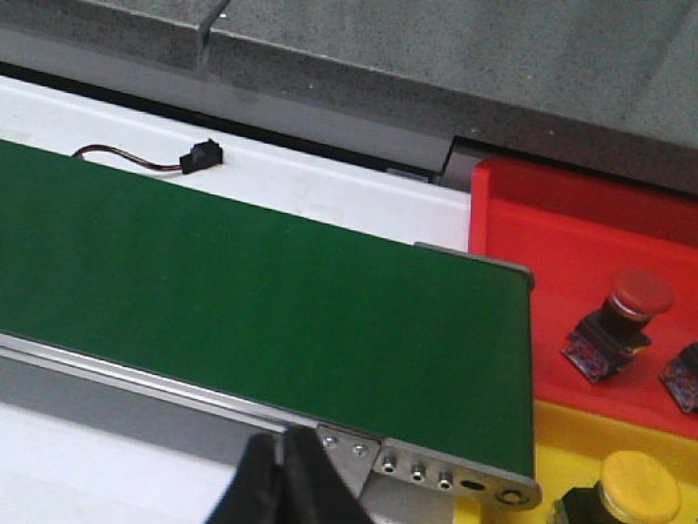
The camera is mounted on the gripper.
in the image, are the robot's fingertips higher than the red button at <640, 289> No.
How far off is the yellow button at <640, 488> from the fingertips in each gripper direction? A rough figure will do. The move is 7 inches right, 5 inches down and 7 inches forward.
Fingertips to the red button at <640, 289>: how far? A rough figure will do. 15 inches in a straight line.
